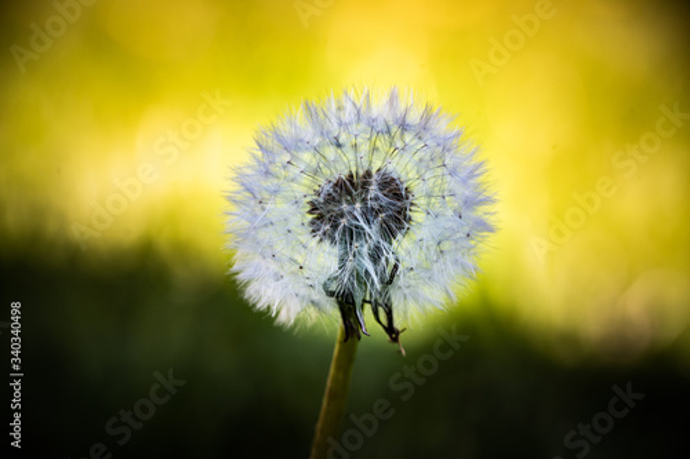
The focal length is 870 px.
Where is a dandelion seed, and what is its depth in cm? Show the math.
Position in the image: (358, 211)
Edges: (231, 247), (482, 175)
Span in the image = sqrt((482 - 231)^2 + (247 - 175)^2) = 261 px
True span ≈ 4.4 cm
Distance from the camera = focal length * true span / span in the image = 870 * 4.4 / 261 = 14.7 cm
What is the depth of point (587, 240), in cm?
20.1
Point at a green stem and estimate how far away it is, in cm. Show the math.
Position in the image: (334, 394)
Edges: (319, 458), (344, 327)
Span in the image = sqrt((344 - 319)^2 + (458 - 327)^2) = 133 px
True span ≈ 2.2 cm
Distance from the camera = focal length * true span / span in the image = 870 * 2.2 / 133 = 14.4 cm
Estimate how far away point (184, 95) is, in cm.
20.4
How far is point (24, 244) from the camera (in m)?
0.195
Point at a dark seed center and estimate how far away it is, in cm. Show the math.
Position in the image: (360, 207)
Edges: (307, 212), (411, 199)
Span in the image = sqrt((411 - 307)^2 + (212 - 199)^2) = 105 px
True span ≈ 1.7 cm
Distance from the camera = focal length * true span / span in the image = 870 * 1.7 / 105 = 14.1 cm
